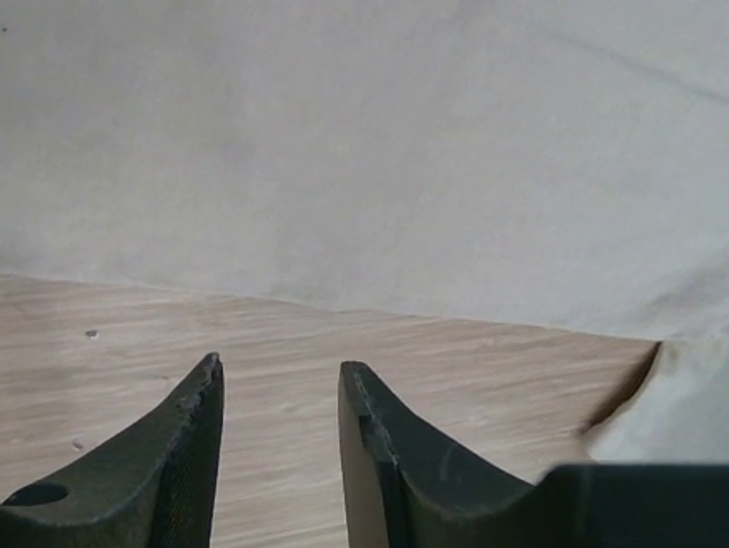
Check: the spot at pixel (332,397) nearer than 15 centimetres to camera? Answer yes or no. No
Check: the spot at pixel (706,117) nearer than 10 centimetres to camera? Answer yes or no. No
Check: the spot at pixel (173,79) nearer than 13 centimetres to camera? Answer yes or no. No
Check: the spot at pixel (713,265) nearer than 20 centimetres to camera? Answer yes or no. No
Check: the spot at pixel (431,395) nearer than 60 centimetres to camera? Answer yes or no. Yes
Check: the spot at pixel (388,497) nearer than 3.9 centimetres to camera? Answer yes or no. No
